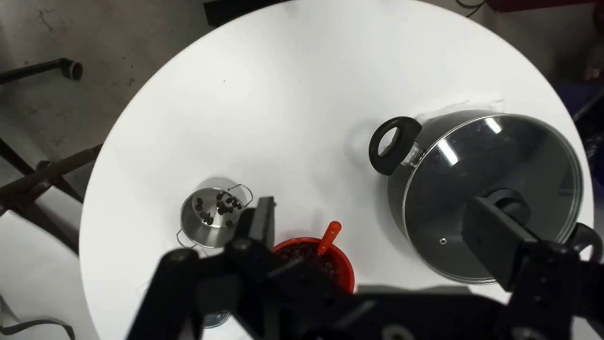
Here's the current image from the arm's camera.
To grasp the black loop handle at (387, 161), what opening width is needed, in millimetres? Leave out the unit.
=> 52
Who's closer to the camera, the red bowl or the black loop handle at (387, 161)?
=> black loop handle
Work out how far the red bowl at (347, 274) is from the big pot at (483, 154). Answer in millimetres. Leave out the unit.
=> 284
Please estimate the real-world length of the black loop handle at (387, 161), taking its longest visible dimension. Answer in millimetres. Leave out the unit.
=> 78
